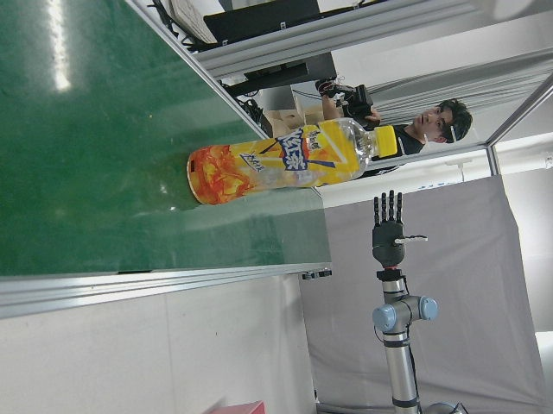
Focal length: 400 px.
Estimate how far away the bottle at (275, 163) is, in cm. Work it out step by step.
Physical span ≈ 21.9 cm
Endpoints: (188, 182), (394, 138)
Span in pixels = √((394 - 188)² + (182 - 138)²) = 211 px
Distance from the camera = focal length × physical span / span in pixels = 400 × 21.9 / 211 = 41.5 cm
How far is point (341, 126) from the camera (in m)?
0.40
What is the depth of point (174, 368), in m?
0.72
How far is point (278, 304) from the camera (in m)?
1.45
